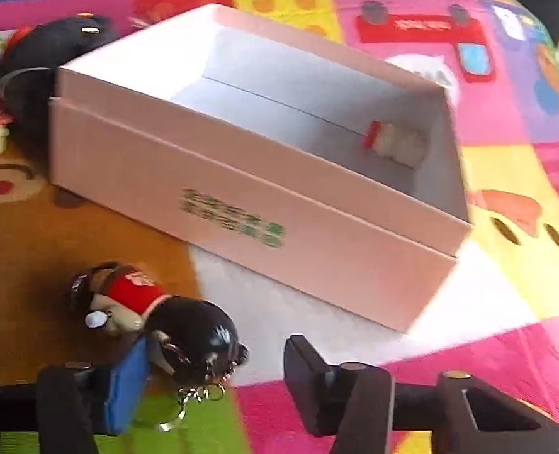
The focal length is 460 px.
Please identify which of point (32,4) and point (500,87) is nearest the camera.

Point (32,4).

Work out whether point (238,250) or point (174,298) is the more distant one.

Point (238,250).

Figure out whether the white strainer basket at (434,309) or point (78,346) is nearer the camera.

No white strainer basket in this image.

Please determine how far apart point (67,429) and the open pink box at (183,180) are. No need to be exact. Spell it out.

Fifteen centimetres.

